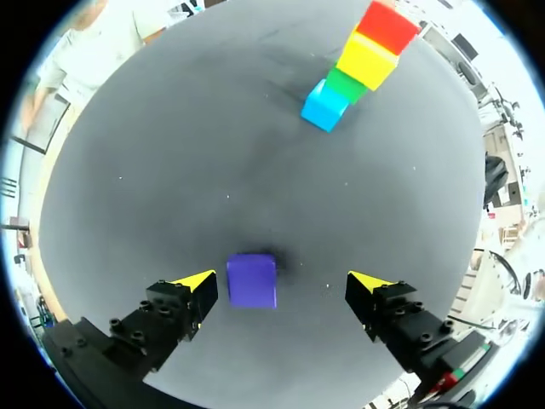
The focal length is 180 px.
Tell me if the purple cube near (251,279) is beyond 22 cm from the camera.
Nope
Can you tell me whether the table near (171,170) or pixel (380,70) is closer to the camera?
Pixel (380,70)
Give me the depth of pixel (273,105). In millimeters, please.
Roughly 147 mm
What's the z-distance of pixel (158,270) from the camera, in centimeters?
Roughly 12.3 cm
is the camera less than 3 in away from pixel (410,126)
Nope
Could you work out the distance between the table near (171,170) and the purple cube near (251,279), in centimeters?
Roughly 11.2 cm
